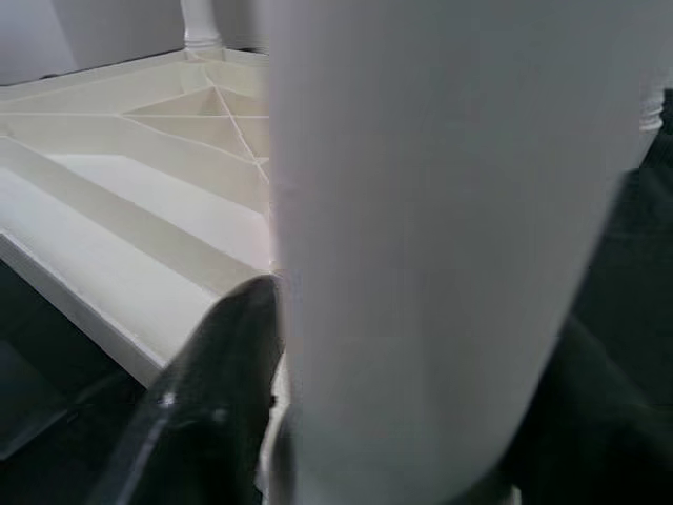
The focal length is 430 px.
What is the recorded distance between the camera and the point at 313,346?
2.40 inches

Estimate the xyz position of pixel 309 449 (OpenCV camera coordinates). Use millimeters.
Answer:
(-4, 31, 66)

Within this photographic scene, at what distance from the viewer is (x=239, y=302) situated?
0.072m

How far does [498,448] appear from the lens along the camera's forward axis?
6.0 centimetres

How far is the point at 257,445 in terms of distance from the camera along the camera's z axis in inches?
2.41

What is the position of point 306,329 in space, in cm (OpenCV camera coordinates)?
(-0.4, 1.2, 6.2)

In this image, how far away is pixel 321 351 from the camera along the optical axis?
6.0 cm

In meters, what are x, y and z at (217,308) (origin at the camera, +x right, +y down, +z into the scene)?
(-0.021, 0.010, 0.073)

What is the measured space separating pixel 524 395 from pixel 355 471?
2.7cm

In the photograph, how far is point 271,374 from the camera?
0.218 ft

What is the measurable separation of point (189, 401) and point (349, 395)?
2.2 cm

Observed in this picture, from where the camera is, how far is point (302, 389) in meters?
0.065

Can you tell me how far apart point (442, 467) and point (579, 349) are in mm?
26

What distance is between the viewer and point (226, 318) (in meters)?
0.069

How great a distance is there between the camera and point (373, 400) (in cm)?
5.7
